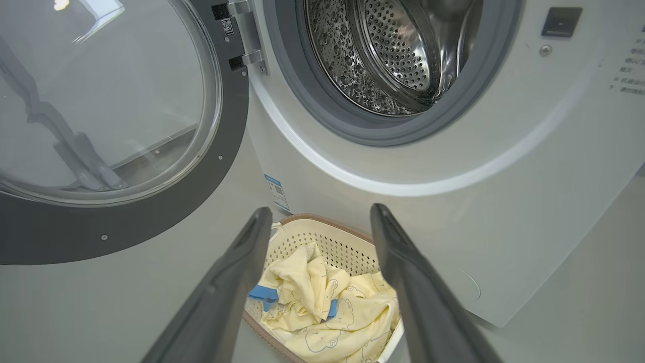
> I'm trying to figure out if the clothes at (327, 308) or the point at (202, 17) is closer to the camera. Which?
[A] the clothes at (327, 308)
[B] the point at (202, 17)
[B]
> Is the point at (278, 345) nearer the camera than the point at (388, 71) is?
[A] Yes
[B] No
[A]
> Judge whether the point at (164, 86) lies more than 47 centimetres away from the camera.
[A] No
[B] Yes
[A]
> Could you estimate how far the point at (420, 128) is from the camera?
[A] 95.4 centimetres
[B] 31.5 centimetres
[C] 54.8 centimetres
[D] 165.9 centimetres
[B]
